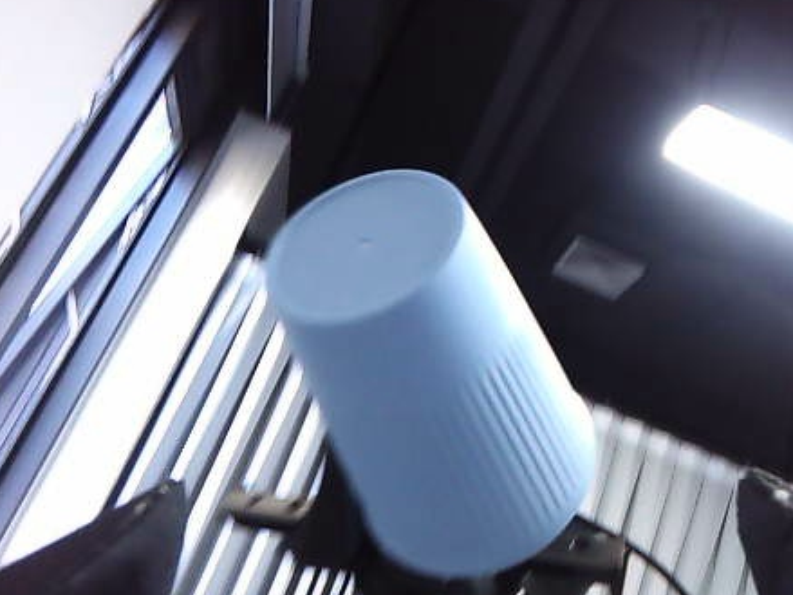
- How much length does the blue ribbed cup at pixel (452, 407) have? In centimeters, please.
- My estimate is 12.9 centimeters.
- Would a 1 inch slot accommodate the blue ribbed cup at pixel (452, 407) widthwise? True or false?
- false
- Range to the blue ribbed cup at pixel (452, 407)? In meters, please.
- Its depth is about 0.231 meters.
